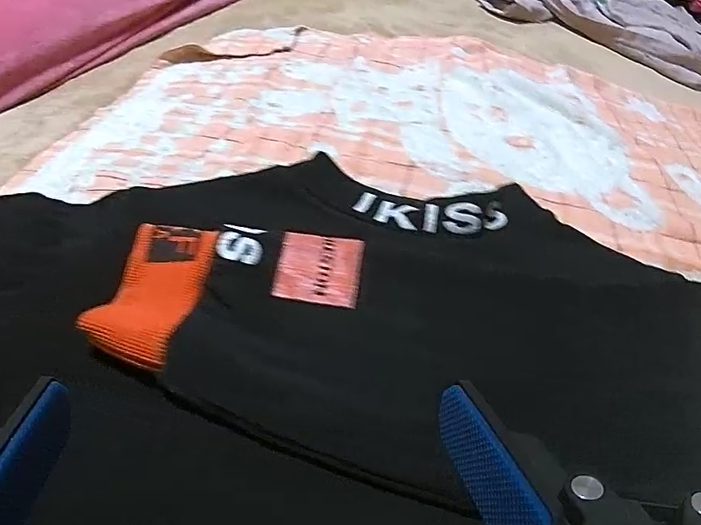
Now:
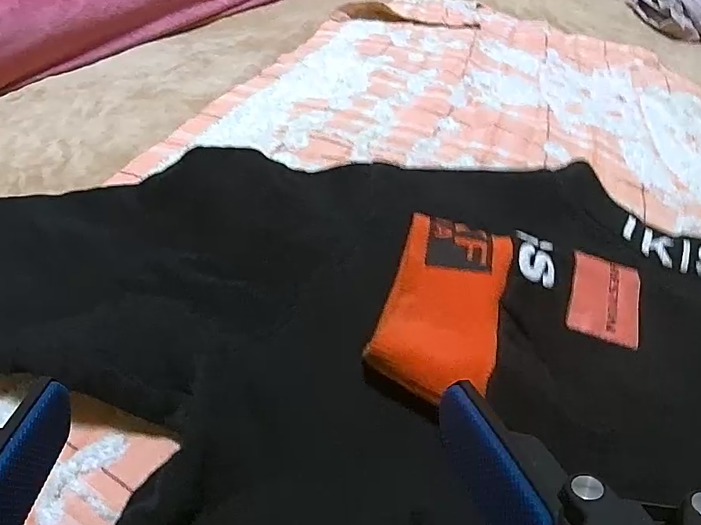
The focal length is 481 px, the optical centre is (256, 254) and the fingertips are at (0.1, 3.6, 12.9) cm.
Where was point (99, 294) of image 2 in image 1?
out of view
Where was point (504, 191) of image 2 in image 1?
[232, 192]
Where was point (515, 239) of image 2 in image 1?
[222, 230]
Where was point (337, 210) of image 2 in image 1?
[94, 230]
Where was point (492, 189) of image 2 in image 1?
[221, 193]
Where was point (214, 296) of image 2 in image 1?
out of view
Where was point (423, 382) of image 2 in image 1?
[127, 351]
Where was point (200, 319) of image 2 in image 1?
out of view
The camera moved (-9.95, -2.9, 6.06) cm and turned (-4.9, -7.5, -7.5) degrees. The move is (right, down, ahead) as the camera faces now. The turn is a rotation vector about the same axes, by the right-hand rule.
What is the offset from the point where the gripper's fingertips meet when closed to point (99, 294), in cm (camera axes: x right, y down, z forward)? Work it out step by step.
Same point in image 1: out of view, so can't triangulate
Estimated depth ≈ 21.4 cm
Right of the camera ≈ -7.2 cm
Down from the camera ≈ 1.9 cm
From the fingertips = (right, down, depth) - fingertips = (-7.2, 1.9, 21.4) - (0.1, 3.6, 12.9) = (-7.3, -1.7, 8.5) cm
Is that point where the fingertips would close? no
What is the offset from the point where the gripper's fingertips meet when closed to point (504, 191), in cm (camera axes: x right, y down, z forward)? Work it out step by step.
Same point in image 1: (232, 192)
Lens distortion: too large to triangulate
Estimated depth ≈ 22.6 cm
Right of the camera ≈ 13.0 cm
Down from the camera ≈ -3.3 cm
From the fingertips = (right, down, depth) - fingertips = (13.0, -3.3, 22.6) - (0.1, 3.6, 12.9) = (12.9, -6.9, 9.7) cm
Is that point where the fingertips would close? no
